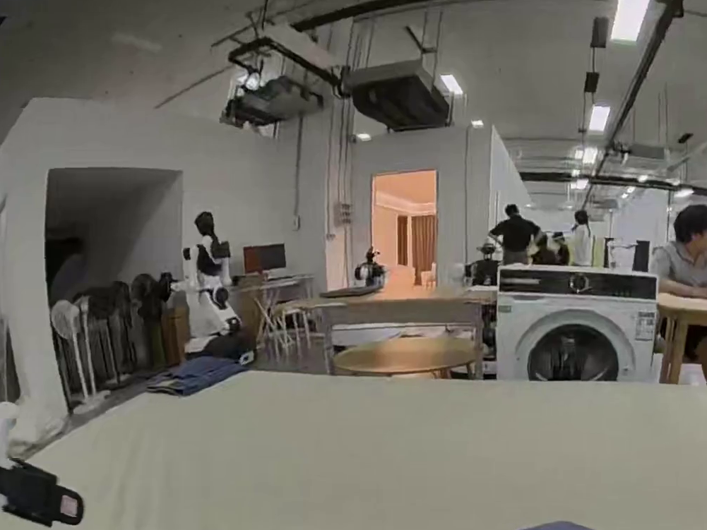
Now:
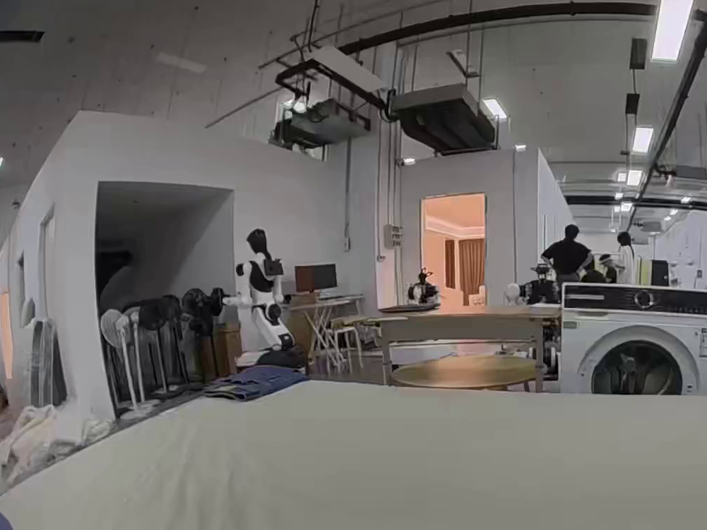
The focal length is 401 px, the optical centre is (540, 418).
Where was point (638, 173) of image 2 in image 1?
[595, 151]
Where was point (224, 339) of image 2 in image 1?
[173, 324]
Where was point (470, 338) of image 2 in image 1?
[413, 320]
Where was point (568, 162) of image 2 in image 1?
[524, 139]
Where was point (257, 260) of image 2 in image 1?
[204, 244]
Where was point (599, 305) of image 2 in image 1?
[534, 289]
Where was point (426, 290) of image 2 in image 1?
[373, 270]
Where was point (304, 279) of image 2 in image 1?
[253, 259]
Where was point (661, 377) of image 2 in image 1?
[601, 359]
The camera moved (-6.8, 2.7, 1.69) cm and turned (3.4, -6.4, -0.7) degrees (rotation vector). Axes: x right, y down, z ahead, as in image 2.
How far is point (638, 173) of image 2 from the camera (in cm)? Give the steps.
Match in image 1: (595, 151)
Lens distortion: too large to triangulate
Estimated depth ~ 714.1 cm
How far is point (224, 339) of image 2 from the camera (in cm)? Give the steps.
Match in image 1: (173, 324)
Lens distortion: too large to triangulate
Estimated depth ~ 371.9 cm
